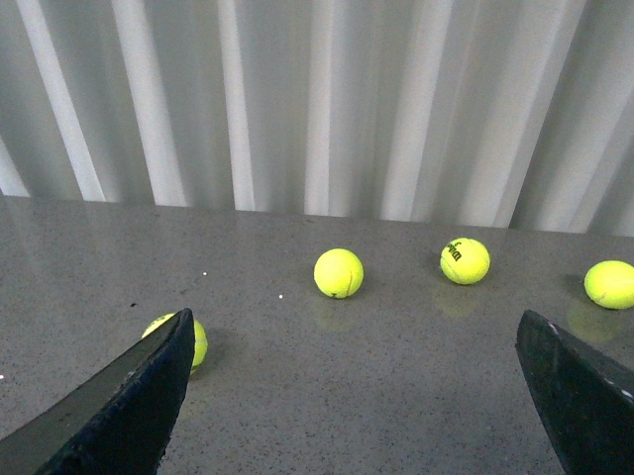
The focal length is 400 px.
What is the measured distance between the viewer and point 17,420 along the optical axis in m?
0.37

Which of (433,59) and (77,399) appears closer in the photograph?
(77,399)

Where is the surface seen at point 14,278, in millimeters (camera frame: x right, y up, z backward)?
(-430, -50, -557)

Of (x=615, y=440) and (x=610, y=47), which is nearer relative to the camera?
(x=615, y=440)

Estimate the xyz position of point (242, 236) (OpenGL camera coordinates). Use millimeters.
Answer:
(-129, 13, -689)

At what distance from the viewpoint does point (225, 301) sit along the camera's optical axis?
21.14 inches

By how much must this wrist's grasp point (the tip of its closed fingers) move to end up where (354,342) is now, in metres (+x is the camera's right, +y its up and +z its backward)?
(0.037, -0.100, -0.380)

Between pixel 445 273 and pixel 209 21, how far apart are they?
0.53m

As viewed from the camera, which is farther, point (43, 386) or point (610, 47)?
point (610, 47)

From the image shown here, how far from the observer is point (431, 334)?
19.69 inches

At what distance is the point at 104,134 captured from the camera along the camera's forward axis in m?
0.72

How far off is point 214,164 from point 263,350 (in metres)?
0.42

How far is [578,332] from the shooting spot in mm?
516

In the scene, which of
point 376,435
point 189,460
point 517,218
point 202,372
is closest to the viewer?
point 189,460

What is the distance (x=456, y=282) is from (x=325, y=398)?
0.29m

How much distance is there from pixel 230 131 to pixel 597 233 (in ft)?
2.37

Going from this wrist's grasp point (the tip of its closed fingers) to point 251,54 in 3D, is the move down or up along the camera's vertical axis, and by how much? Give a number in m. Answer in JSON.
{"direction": "up", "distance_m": 0.317}

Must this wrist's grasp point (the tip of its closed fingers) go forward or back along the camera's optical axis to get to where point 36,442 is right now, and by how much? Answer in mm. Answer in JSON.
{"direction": "back", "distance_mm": 43}

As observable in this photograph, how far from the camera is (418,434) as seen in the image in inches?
14.99

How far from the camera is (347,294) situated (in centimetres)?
53.8

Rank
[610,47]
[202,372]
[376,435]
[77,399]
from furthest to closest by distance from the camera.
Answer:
[610,47] → [202,372] → [376,435] → [77,399]

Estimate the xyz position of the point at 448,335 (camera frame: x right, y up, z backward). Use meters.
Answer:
(0.167, -0.117, -0.500)

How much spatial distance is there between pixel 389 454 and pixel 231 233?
1.487ft

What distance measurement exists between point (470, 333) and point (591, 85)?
0.46m

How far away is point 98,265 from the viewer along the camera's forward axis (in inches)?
23.36

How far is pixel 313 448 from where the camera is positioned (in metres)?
0.36

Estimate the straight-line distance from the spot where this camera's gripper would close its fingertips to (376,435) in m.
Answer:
0.32
